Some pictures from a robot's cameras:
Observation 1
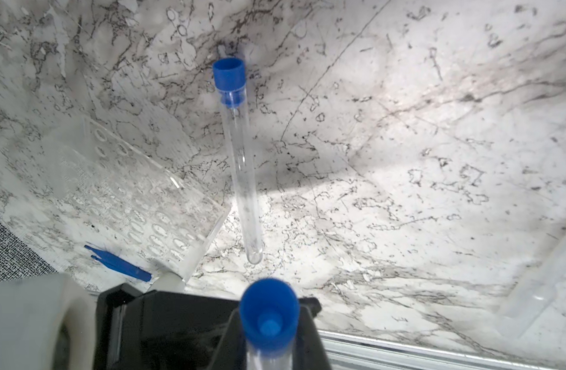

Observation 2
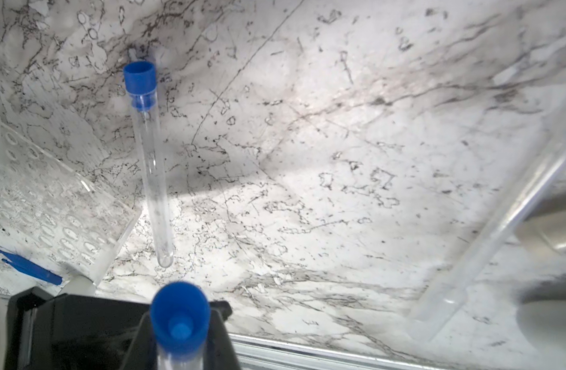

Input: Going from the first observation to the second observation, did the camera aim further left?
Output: no
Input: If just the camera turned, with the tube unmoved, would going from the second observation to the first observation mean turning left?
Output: yes
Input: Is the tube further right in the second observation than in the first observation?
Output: no
